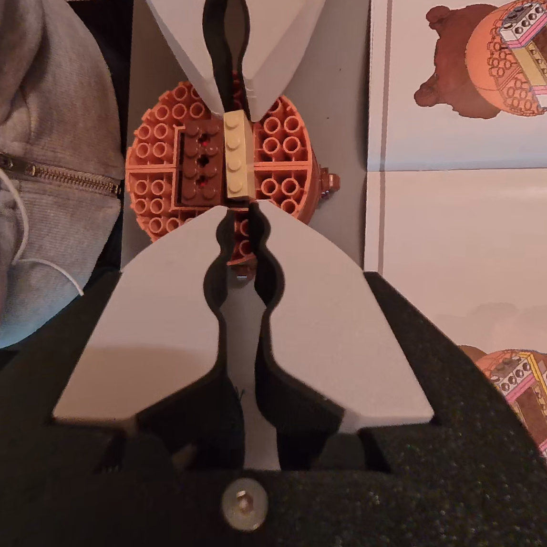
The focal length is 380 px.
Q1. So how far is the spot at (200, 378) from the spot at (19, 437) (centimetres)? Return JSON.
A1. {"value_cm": 2.9}

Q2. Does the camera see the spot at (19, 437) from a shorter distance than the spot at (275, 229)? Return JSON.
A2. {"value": true}

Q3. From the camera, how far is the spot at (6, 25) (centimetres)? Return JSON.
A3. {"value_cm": 16.2}

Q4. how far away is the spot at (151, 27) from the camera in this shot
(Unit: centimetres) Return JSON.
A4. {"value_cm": 20.9}

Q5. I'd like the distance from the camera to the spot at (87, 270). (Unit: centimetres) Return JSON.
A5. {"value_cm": 25.4}

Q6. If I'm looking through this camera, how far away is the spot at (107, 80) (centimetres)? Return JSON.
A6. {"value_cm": 24.5}

